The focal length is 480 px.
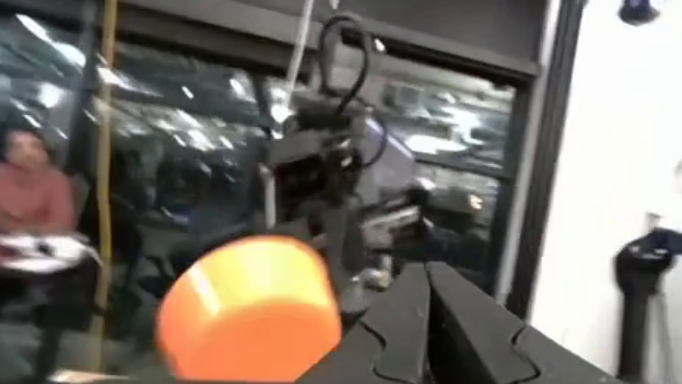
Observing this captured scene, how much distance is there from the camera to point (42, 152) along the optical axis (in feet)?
8.138

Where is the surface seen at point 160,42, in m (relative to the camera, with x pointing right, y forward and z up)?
(-0.977, 2.657, 0.812)

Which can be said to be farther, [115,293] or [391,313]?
[115,293]

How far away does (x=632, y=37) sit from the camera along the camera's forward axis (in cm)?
201.7

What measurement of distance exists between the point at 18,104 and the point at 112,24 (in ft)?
2.112

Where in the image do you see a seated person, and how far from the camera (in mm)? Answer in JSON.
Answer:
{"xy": [19, 207], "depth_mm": 2360}

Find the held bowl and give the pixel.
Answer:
[251,313]

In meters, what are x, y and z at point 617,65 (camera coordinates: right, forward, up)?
(1.214, 2.021, 0.553)

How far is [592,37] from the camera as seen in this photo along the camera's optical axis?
2036mm

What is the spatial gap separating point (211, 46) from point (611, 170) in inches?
82.44

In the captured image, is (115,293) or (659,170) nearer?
(659,170)

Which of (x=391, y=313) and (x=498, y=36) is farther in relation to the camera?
(x=498, y=36)

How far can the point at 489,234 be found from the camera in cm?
274.2

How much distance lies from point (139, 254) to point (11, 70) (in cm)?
115.1

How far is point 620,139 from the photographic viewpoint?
2.011m

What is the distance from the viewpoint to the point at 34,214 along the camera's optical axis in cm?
238.6

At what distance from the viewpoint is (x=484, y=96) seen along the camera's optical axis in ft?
8.997

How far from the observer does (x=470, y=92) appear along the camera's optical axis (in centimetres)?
273.9

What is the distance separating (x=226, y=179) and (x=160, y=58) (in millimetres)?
747
